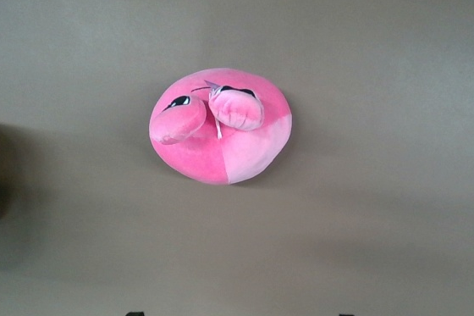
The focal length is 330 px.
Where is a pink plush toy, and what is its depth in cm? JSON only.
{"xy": [220, 123], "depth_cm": 35.2}
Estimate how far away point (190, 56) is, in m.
0.475
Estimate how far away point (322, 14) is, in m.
0.460
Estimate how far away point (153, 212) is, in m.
0.545
